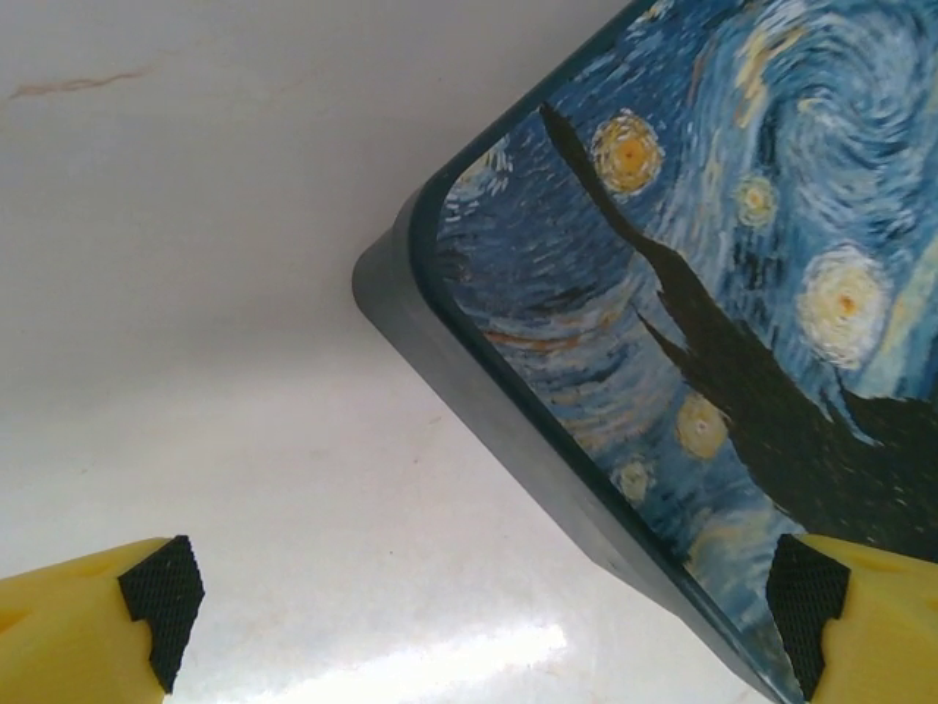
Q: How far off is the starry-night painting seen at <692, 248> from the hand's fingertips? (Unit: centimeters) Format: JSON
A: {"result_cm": 6.4}
